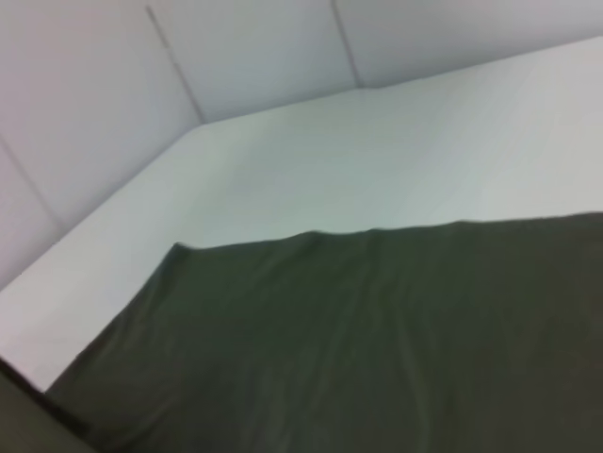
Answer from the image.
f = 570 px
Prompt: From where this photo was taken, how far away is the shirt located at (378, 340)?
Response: Depth: 17.2 in.

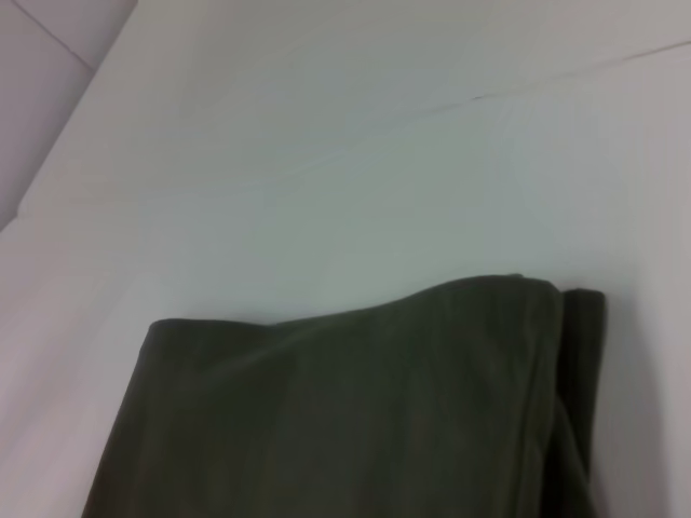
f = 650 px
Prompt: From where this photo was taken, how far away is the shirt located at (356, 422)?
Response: Depth: 10.7 in.

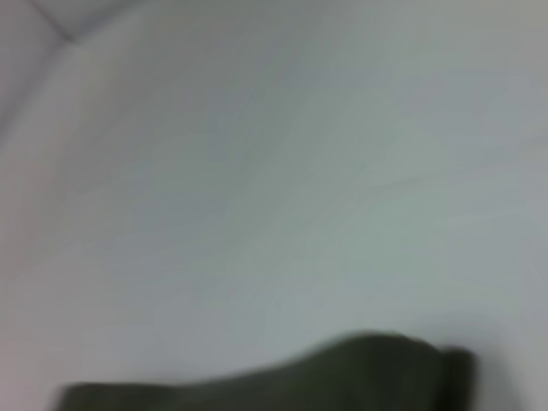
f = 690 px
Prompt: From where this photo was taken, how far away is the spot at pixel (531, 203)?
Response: Depth: 12.2 in.

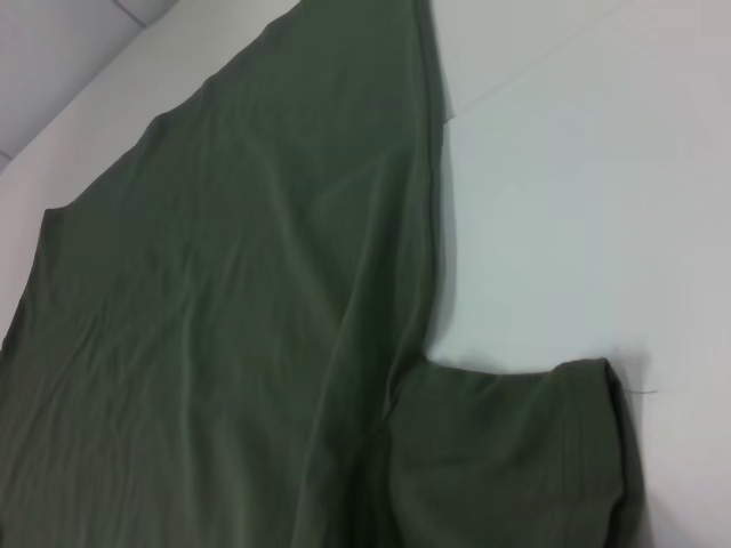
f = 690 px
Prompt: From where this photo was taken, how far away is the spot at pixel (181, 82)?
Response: Depth: 29.4 in.

